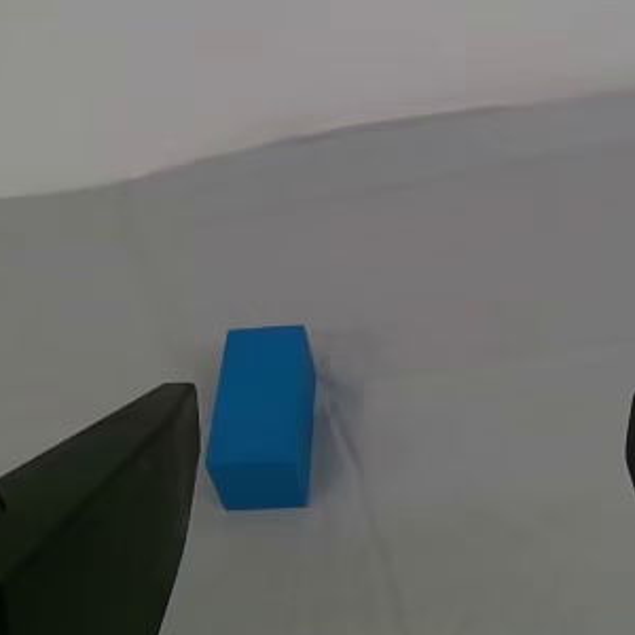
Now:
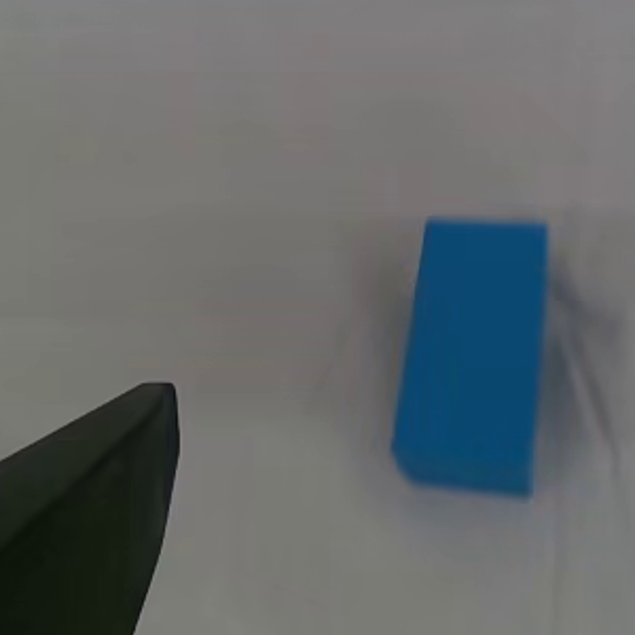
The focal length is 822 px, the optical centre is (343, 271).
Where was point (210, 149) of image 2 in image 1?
[75, 316]
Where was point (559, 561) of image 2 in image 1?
[326, 542]
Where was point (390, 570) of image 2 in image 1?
[209, 569]
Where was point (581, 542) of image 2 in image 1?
[339, 528]
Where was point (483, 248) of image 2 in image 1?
[263, 344]
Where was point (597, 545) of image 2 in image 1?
[351, 527]
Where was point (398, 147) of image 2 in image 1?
[212, 302]
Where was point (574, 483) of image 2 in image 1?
[334, 492]
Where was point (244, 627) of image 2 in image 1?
hidden
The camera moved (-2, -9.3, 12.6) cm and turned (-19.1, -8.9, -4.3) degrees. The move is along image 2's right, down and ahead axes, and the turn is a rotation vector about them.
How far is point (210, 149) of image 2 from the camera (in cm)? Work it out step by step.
Same point in image 1: (75, 316)
Lens distortion: small
Corrected for the turn = (75, 316) rotated by (19.1, 8.9, 4.3) degrees = (211, 23)
Shift in y = 23 − 149 = -126 px
Pixels from centre = 23 − 271 = -248 px
Depth = (focal length × move down − pixels from centre × move ahead) / shift = (822 × (-9.3) − (-248) × 12.6) / (-126) = (-7644.6 − (-3124.8)) / (-126) = -4519.8 / (-126) = 35.9 cm
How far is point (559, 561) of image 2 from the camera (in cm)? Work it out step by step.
Same point in image 1: (326, 542)
Lens distortion: small
Corrected for the turn = (326, 542) rotated by (19.1, 8.9, 4.3) degrees = (444, 262)
Shift in y = 262 − 561 = -299 px
Pixels from centre = 262 − 271 = -9 px
Depth = (focal length × move down − pixels from centre × move ahead) / shift = (822 × (-9.3) − (-9) × 12.6) / (-299) = (-7644.6 − (-113.4)) / (-299) = -7531.2 / (-299) = 25.2 cm
